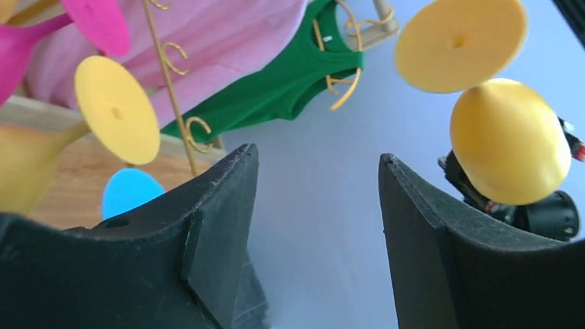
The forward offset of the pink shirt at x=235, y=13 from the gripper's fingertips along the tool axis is 34.9 centimetres.
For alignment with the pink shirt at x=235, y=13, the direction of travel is left.
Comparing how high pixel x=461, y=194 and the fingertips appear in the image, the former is lower.
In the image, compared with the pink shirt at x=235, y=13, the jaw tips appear lower.
